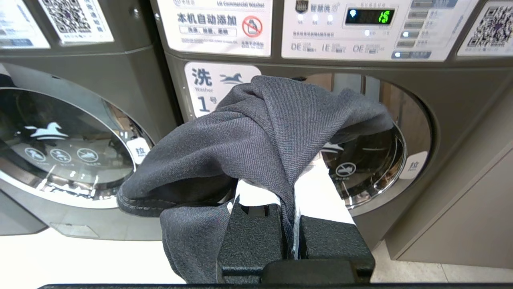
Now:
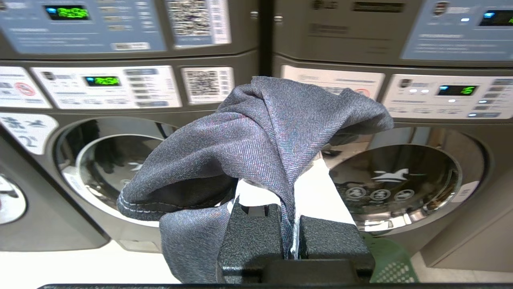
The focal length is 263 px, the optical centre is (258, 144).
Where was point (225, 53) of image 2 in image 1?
out of view
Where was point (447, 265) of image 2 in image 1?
[412, 258]
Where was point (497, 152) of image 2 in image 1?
[441, 111]
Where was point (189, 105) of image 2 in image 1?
[60, 46]
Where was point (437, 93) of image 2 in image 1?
[346, 21]
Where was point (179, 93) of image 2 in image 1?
[40, 28]
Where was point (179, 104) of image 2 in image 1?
[46, 44]
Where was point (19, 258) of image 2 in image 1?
out of view
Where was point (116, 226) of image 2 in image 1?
[40, 207]
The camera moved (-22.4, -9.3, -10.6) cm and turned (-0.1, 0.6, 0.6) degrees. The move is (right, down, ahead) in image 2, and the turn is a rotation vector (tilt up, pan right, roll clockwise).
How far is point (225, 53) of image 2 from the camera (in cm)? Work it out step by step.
In image 1: out of view, so can't triangulate
Depth ~ 50.9 cm
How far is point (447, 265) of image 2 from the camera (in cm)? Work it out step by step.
In image 1: (412, 258)
Lens distortion: small
Corrected for the turn = (412, 258) rotated by (0.1, -0.6, -0.6) degrees = (409, 255)
Shift in x = 409 - 447 = -38 px
Pixels from centre = 409 - 258 = 151 px
Depth = (focal length * move right - pixels from centre * move ahead) / shift = (263 * (-22.4) - 151 * (-10.6)) / (-38) = (-5891.2 - (-1600.6)) / (-38) = -4290.6 / (-38) = 112.9 cm
